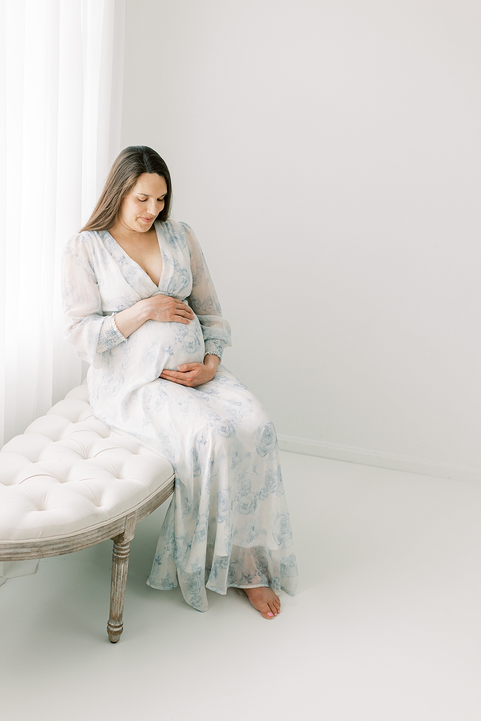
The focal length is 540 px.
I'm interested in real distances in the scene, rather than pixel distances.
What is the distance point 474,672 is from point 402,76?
2345mm

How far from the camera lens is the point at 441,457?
2750mm

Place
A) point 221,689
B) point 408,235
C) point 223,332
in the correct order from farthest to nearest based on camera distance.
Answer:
point 408,235 > point 223,332 > point 221,689

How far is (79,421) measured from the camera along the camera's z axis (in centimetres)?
183

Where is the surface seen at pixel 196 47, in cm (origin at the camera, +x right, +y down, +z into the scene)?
(-21, -152, 264)

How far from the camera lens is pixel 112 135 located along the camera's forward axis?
2459 millimetres

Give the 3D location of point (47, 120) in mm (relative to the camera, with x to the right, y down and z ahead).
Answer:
(-672, -834, 1890)

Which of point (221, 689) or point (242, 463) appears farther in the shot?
point (242, 463)

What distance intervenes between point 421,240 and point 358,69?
0.83m

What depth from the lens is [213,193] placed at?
2777 millimetres

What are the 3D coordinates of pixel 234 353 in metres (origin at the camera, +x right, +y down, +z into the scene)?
(-0.03, -0.04, 2.94)

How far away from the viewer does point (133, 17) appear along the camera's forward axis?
8.75ft

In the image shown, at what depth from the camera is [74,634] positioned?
1.52 meters

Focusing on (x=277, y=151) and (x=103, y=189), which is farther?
(x=277, y=151)

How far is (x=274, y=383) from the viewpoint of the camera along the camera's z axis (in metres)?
2.91

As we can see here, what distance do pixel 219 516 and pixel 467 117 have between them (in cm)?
205

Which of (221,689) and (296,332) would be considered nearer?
(221,689)

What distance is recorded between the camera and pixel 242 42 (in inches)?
102

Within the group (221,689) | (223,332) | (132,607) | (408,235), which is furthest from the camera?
(408,235)

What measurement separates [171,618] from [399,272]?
184cm

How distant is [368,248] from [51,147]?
1492 millimetres

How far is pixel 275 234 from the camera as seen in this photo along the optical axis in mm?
2740

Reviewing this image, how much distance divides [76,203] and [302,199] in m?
1.10
